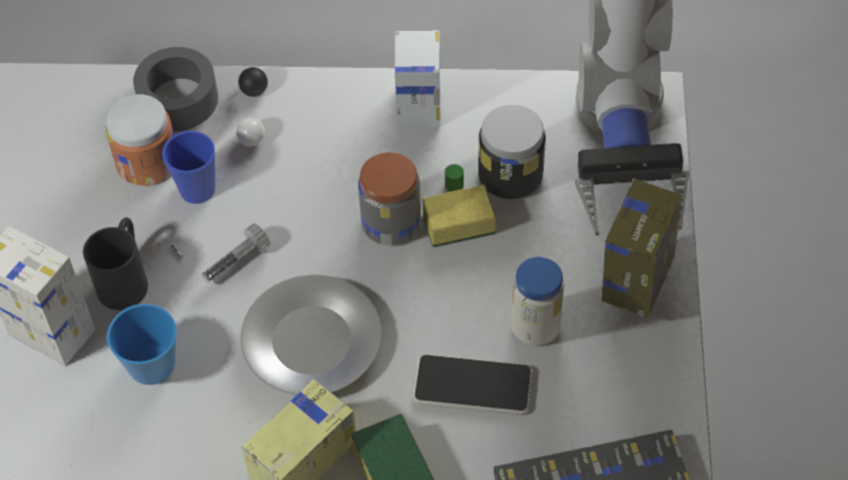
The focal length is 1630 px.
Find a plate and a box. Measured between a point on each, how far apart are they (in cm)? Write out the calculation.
Plate: at (310, 333), depth ≈ 208.9 cm
Box: at (640, 247), depth ≈ 195.0 cm
Difference in the image plane ≈ 41.9 cm
Depth difference = 208.9 - 195.0 = 13.9 cm
Straight-line distance = sqrt(difference in the image plane^2 + depth difference^2) = sqrt(41.9^2 + 13.9^2) = 44.1 cm
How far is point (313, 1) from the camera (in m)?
3.25
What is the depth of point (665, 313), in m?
2.10
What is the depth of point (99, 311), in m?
2.12
